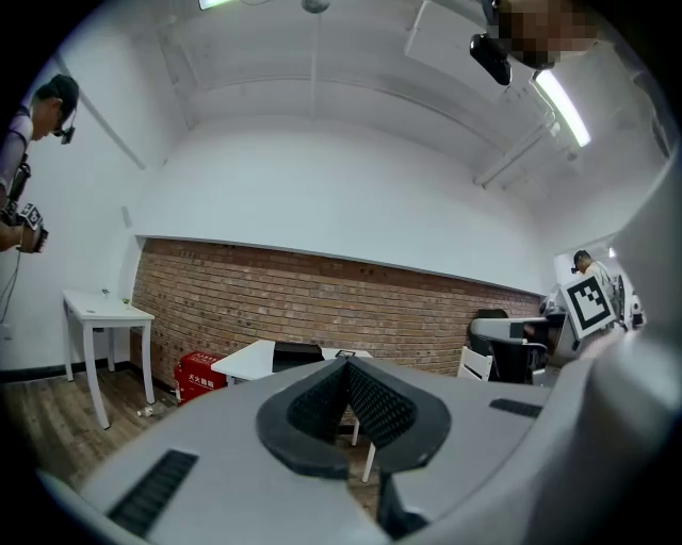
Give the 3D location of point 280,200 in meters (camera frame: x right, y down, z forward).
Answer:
(-0.487, -0.576, 1.133)

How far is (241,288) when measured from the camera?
110.3 centimetres

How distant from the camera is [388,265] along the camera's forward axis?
119.1 centimetres

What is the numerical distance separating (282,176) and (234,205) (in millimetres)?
463

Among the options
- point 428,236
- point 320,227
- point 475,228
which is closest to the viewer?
point 320,227

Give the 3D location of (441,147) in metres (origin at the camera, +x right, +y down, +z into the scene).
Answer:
(1.220, -1.593, 1.502)

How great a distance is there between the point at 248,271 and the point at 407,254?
4.075 feet

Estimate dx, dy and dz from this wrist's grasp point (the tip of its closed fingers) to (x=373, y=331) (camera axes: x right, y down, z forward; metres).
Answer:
(0.220, 0.384, 1.070)

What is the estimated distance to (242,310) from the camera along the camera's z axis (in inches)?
42.25

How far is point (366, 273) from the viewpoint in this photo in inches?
49.86

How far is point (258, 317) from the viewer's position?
1081 millimetres

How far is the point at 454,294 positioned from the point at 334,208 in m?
1.341

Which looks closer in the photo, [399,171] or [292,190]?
[292,190]

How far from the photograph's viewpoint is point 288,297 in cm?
114.5

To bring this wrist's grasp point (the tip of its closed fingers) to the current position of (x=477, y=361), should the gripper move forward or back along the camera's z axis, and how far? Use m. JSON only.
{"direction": "forward", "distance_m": 0.583}

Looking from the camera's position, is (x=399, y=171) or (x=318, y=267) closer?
(x=318, y=267)

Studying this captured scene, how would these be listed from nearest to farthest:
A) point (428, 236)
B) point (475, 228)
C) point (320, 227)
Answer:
point (320, 227) → point (428, 236) → point (475, 228)

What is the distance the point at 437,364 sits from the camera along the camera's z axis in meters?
1.188

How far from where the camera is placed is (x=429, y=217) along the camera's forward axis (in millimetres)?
1308

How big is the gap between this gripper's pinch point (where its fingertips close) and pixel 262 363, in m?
0.760

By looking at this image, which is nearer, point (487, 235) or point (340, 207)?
point (340, 207)

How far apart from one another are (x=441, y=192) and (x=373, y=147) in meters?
0.843

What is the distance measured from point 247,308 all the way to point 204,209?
2.998 ft

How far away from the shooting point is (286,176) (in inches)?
46.52

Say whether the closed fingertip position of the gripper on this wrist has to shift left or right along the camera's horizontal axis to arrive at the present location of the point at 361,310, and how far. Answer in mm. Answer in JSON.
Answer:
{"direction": "right", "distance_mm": 130}

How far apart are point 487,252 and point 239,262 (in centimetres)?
237.6

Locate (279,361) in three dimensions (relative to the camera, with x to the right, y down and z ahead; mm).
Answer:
(-296, 403, 663)
